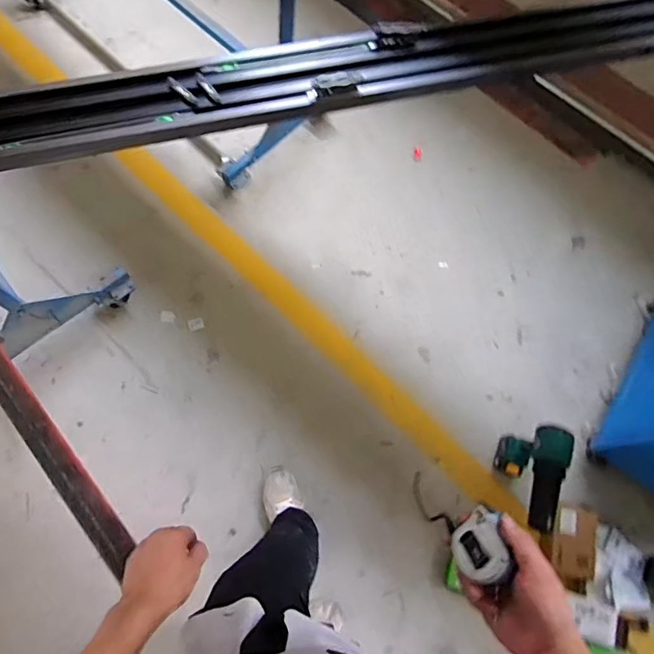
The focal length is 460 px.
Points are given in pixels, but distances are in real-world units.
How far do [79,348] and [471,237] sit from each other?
4.760 feet

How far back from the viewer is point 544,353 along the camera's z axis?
1.68 metres

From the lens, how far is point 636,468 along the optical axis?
160.3 centimetres

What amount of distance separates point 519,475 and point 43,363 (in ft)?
5.04

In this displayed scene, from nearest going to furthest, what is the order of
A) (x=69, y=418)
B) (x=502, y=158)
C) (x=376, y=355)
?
(x=69, y=418), (x=376, y=355), (x=502, y=158)

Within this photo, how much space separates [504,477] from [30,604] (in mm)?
1476

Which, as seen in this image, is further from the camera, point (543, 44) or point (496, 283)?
point (496, 283)

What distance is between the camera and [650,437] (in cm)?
151.4

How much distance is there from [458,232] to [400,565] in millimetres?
1171

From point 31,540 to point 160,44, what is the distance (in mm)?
1976

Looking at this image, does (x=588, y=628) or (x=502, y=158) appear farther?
(x=502, y=158)

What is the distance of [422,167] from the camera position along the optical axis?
1873 millimetres

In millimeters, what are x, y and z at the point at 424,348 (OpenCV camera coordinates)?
(337, 74, 1662)

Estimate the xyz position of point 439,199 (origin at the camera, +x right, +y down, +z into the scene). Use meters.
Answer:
(0.433, -0.499, 1.833)

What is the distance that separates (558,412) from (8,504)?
69.89 inches

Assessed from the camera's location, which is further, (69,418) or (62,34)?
(62,34)

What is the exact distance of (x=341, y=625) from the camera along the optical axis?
1351mm

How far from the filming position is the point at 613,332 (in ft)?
5.65

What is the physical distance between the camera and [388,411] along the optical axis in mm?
1569

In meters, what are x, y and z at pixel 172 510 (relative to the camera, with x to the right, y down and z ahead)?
(-0.471, 0.557, 1.403)

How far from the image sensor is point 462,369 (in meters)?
1.66

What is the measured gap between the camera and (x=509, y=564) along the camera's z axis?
1.675ft

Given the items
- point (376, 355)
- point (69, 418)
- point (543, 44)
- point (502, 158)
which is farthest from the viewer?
point (502, 158)
